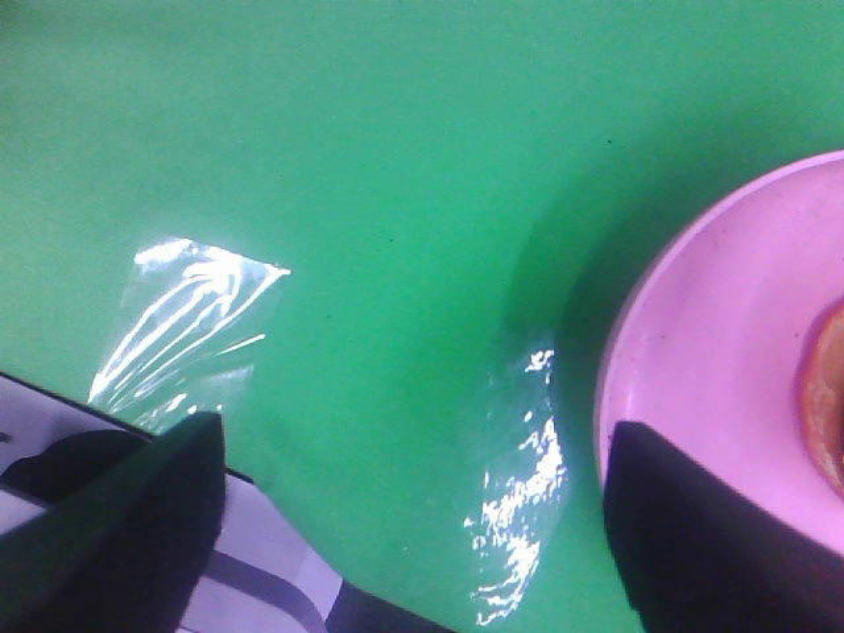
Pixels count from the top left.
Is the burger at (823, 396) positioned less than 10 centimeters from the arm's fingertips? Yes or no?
no
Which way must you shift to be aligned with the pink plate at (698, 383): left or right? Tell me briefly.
Right, no doubt.
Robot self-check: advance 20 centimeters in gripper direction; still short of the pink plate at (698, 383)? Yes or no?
no
